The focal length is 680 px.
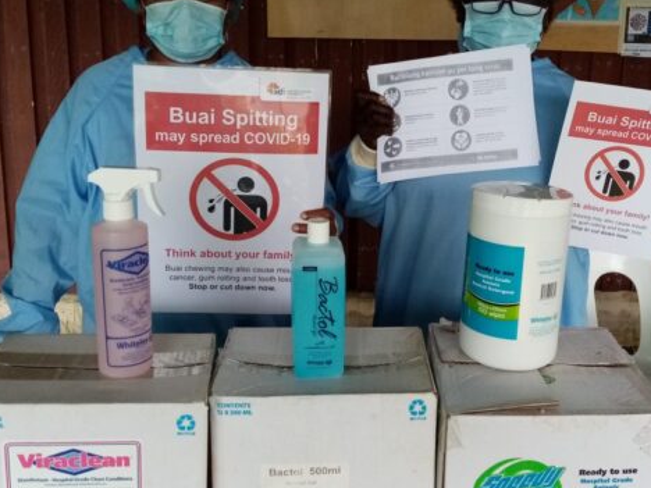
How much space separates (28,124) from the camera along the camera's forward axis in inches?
138

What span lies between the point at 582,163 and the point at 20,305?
4.41 feet

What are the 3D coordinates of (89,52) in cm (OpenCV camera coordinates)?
(-116, -95, 338)

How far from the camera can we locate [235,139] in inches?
51.8

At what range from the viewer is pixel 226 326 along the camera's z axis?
1568 millimetres

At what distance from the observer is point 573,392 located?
0.91 m

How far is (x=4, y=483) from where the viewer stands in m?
0.88

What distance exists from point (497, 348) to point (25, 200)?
1.19 metres

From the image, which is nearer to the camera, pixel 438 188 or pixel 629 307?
pixel 438 188

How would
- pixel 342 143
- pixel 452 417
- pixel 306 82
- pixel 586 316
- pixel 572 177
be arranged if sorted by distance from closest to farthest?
pixel 452 417 → pixel 306 82 → pixel 572 177 → pixel 586 316 → pixel 342 143

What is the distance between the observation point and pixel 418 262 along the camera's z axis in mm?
1759

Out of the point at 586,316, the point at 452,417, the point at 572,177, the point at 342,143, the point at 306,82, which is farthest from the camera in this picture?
the point at 342,143

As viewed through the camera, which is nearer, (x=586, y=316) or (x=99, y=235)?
(x=99, y=235)

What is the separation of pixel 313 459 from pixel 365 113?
0.85 meters

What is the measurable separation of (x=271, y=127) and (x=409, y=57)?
2.18 metres

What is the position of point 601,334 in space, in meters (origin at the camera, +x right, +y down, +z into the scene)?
(0.46, 0.15, 1.10)

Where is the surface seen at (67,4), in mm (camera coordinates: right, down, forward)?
(-1245, -1160, 3325)

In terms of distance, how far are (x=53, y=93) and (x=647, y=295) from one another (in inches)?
114

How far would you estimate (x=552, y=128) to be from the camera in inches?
67.0

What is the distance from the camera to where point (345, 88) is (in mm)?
3402

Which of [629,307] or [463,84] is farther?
[629,307]

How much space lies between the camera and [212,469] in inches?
35.0

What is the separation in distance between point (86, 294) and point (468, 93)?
3.24ft
